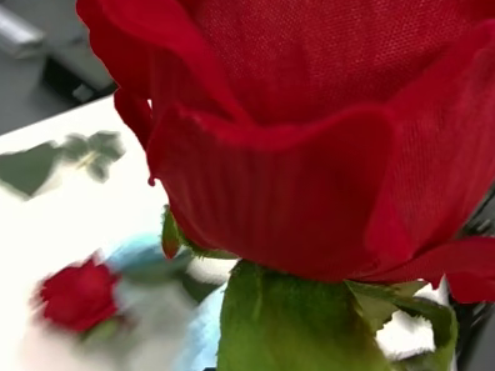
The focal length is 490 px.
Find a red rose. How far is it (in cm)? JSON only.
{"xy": [80, 297], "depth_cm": 44.7}
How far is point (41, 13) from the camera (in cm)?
326.4
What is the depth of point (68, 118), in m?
0.818
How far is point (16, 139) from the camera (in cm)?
70.0
